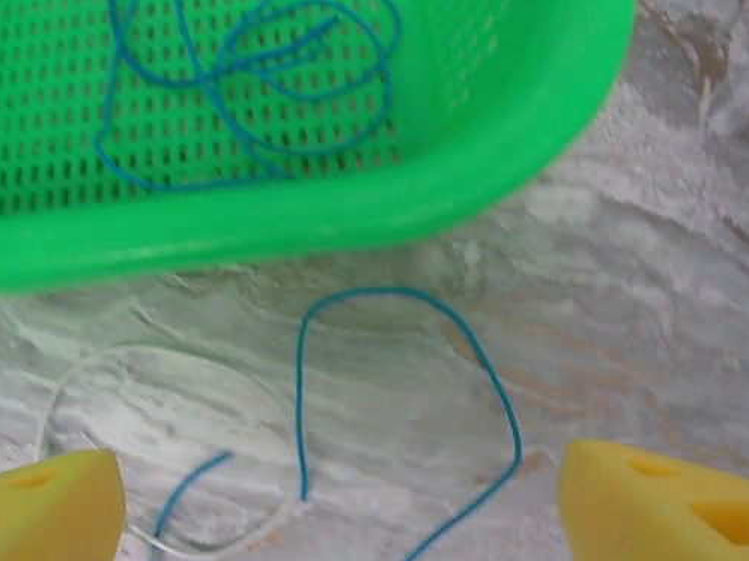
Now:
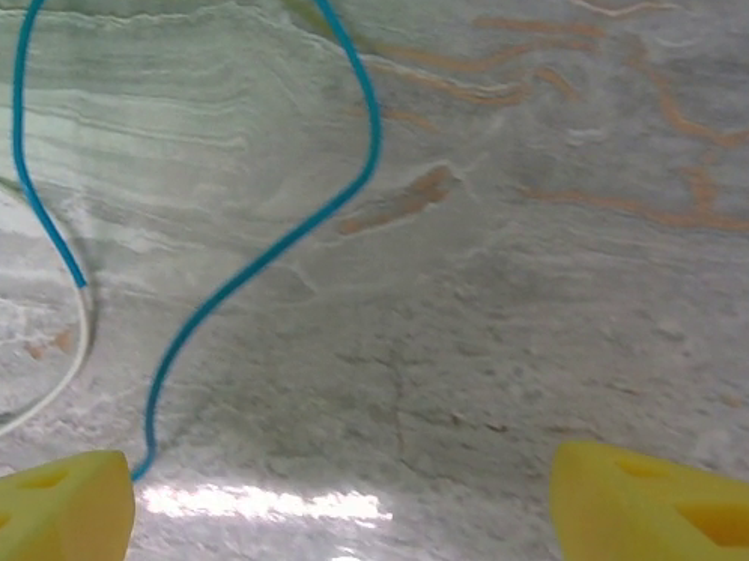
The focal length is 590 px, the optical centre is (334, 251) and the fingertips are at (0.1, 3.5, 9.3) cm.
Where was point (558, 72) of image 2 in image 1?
[607, 403]
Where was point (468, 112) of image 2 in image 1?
[556, 418]
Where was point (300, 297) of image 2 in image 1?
[448, 524]
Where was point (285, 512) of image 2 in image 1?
out of view
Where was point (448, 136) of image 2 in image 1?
[544, 431]
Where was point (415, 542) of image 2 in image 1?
out of view
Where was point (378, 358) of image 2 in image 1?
out of view
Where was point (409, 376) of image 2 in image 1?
out of view
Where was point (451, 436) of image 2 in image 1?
out of view
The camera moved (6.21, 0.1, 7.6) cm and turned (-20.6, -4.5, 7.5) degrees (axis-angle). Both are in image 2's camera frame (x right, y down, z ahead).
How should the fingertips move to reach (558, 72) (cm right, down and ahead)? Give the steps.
In image 1: (607, 403)
Lens distortion: small
With the camera's turn undone = (607, 403) rotated by (20.6, 4.5, -7.5) degrees = (665, 149)
Shift in x = 665 − 558 = 107 px
Pixels from centre = 665 − 334 = 331 px
Depth = (focal length × move right − pixels from centre × move ahead) ÷ shift = (590 × 6.21 − 331 × 7.6) ÷ 107 = (3663.9 − 2515.6) ÷ 107 = 1148.3 ÷ 107 = 10.7 cm
Right of the camera = (x − centre x) × depth ÷ focal length = (558 − 334) × 10.7 ÷ 590 = 4.1 cm
Down from the camera = (y − centre y) × depth ÷ focal length = (72 − 251) × 10.7 ÷ 590 = -3.2 cm
From the fingertips = (right, down, depth) − fingertips = (4.1, -3.2, 10.7) − (0.1, 3.5, 9.3) = (4.0, -6.7, 1.4) cm
If I closed now, would that point be between the fingertips? no
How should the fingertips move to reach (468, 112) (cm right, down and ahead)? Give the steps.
In image 1: (556, 418)
Lens distortion: small
With the camera's turn undone = (556, 418) rotated by (20.6, 4.5, -7.5) degrees = (610, 170)
Shift in x = 610 − 468 = 142 px
Pixels from centre = 610 − 334 = 276 px
Depth = (focal length × move right − pixels from centre × move ahead) ÷ shift = (590 × 6.21 − 276 × 7.6) ÷ 142 = (3663.9 − 2097.6) ÷ 142 = 1566.3 ÷ 142 = 11.0 cm
Right of the camera = (x − centre x) × depth ÷ focal length = (468 − 334) × 11.0 ÷ 590 = 2.5 cm
Down from the camera = (y − centre y) × depth ÷ focal length = (112 − 251) × 11.0 ÷ 590 = -2.6 cm
From the fingertips = (right, down, depth) − fingertips = (2.5, -2.6, 11.0) − (0.1, 3.5, 9.3) = (2.4, -6.1, 1.7) cm
If I closed now, would that point be between the fingertips? no
